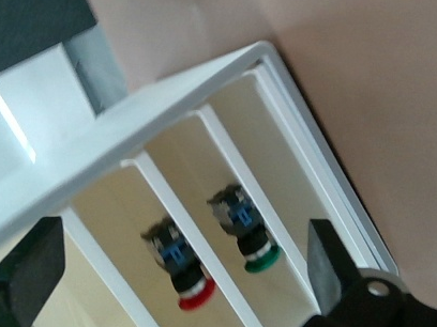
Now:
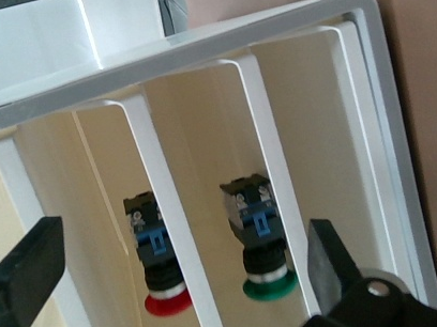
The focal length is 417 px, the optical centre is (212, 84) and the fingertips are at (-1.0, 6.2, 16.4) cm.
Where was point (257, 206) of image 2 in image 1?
[238, 206]
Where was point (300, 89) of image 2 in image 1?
[242, 117]
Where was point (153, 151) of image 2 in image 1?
[163, 188]
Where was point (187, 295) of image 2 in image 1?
[211, 285]
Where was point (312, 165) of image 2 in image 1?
[266, 167]
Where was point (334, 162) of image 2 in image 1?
[281, 162]
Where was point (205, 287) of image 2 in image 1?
[224, 274]
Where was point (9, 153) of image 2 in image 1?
[71, 216]
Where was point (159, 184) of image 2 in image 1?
[173, 208]
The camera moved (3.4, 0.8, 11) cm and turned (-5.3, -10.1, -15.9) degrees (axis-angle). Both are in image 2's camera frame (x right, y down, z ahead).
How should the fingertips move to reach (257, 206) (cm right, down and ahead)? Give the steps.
Match in image 1: (238, 206)
Lens distortion: small
Corrected for the turn = (238, 206) rotated by (5.3, 10.1, 15.9) degrees = (282, 180)
Shift in y = 180 - 206 = -26 px
Pixels from centre = 180 - 84 = 96 px
Depth = (focal length × move down - pixels from centre × move ahead) / shift = (417 × 0.8 - 96 × 11) / (-26) = (333.6 - 1056) / (-26) = -722.4 / (-26) = 27.8 cm
Right of the camera = (x - centre x) × depth / focal length = (257 - 212) × 27.8 / 417 = 3.0 cm
Down from the camera = (y - centre y) × depth / focal length = (206 - 84) × 27.8 / 417 = 8.1 cm
From the fingertips = (right, down, depth) - fingertips = (3.0, 8.1, 27.8) - (-1.0, 6.2, 16.4) = (4.0, 1.9, 11.4) cm
Between the fingers? no
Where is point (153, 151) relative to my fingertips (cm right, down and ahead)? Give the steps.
Match in image 1: (163, 188)
Lens distortion: small
Corrected for the turn = (163, 188) rotated by (5.3, 10.1, 15.9) degrees = (215, 141)
Shift in x = 215 - 153 = 62 px
Pixels from centre = 215 - 212 = 3 px
Depth = (focal length × move right - pixels from centre × move ahead) / shift = (417 × 3.4 - 3 × 11) / 62 = (1417.8 - 33) / 62 = 1384.8 / 62 = 22.3 cm
Right of the camera = (x - centre x) × depth / focal length = (153 - 212) × 22.3 / 417 = -3.2 cm
Down from the camera = (y - centre y) × depth / focal length = (151 - 84) × 22.3 / 417 = 3.6 cm
From the fingertips = (right, down, depth) - fingertips = (-3.2, 3.6, 22.3) - (-1.0, 6.2, 16.4) = (-2.2, -2.6, 5.9) cm
Between the fingers? no
